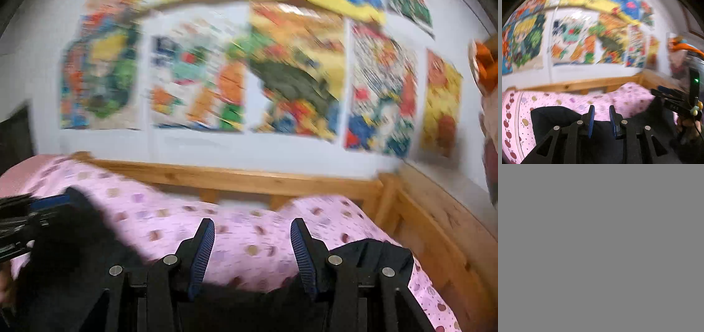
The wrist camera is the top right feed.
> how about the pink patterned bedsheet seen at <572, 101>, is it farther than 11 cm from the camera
yes
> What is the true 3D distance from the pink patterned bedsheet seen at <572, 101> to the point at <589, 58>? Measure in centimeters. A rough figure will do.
29 cm
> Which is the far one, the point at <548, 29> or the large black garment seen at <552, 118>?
the point at <548, 29>
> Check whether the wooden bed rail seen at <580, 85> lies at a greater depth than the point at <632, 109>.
yes
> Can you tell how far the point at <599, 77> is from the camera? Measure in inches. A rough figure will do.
22 in
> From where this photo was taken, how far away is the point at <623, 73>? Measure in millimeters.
633 mm
